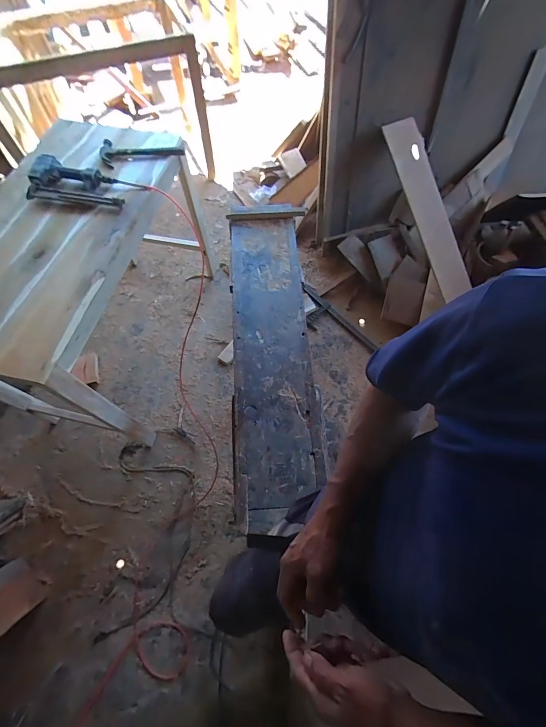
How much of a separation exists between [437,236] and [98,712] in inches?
89.81

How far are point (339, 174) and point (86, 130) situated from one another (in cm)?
107.8

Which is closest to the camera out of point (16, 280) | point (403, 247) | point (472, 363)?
point (472, 363)

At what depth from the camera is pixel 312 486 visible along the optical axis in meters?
0.927

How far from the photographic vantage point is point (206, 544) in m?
1.306

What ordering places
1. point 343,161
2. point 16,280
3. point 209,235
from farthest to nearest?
point 209,235 → point 343,161 → point 16,280

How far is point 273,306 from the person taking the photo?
1214 mm

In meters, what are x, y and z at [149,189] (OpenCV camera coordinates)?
(-0.405, -0.570, 1.086)

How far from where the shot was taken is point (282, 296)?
1235mm

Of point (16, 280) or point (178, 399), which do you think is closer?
point (16, 280)

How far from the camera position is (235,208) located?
1.430m

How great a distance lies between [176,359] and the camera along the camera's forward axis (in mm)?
1673

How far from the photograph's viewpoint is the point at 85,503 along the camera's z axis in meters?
1.379

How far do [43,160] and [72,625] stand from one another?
1.622m

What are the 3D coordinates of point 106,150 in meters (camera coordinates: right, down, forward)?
(-0.589, -0.755, 1.176)

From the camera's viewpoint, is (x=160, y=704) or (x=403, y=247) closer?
(x=160, y=704)

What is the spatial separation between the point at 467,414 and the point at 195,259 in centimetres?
193.1

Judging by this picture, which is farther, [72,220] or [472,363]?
[72,220]

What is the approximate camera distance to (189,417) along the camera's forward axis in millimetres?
1529

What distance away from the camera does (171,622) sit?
1.176m

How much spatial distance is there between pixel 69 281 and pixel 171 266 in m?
1.040

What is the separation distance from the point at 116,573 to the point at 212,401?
2.507ft

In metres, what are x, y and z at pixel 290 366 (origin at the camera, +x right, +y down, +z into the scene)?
(0.058, 0.009, 1.111)
